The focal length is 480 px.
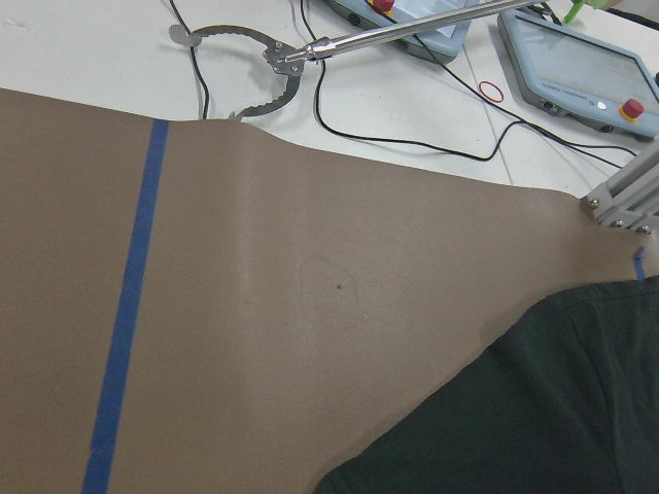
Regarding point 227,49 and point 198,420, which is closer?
point 198,420

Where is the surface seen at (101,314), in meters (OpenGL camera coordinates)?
(-0.117, -0.033, -0.244)

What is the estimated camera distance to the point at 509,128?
65.9 cm

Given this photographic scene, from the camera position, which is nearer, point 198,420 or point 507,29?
point 198,420

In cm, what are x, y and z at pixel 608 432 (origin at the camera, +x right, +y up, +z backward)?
(17.9, -11.8, -30.8)

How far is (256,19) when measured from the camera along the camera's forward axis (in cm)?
60.1

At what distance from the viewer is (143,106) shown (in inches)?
18.20

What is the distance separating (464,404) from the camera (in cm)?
28.4

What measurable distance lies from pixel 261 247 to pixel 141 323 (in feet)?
0.273

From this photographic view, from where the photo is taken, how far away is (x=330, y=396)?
260mm

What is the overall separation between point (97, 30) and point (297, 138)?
23.3cm

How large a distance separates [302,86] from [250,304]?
36.1cm

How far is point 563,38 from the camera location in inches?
31.71

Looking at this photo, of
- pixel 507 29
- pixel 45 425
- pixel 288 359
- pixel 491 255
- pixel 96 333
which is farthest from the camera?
pixel 507 29

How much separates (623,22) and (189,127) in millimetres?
1084

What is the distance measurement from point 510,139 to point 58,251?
571 millimetres

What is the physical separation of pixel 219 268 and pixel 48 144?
12.8cm

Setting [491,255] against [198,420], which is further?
[491,255]

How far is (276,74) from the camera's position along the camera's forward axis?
1.817 ft

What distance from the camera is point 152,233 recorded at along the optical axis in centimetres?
27.8

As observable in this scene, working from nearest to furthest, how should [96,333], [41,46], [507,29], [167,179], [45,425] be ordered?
[45,425] → [96,333] → [167,179] → [41,46] → [507,29]

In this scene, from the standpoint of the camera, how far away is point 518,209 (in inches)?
15.74

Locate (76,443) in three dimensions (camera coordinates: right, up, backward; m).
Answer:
(-0.112, -0.085, -0.211)
